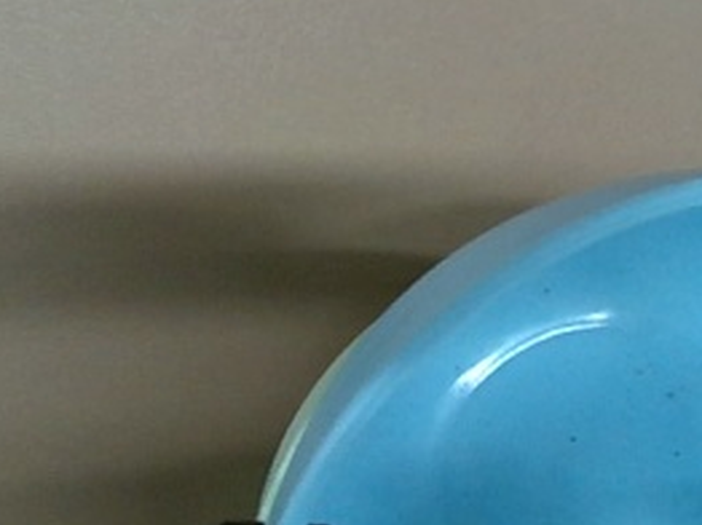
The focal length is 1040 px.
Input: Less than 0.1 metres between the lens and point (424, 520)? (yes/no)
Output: No.
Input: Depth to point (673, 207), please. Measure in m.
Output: 0.126
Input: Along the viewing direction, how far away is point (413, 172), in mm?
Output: 232
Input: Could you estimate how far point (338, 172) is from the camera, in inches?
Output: 9.0
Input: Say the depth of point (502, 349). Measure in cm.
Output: 16.8
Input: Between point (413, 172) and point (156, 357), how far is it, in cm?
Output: 7.0
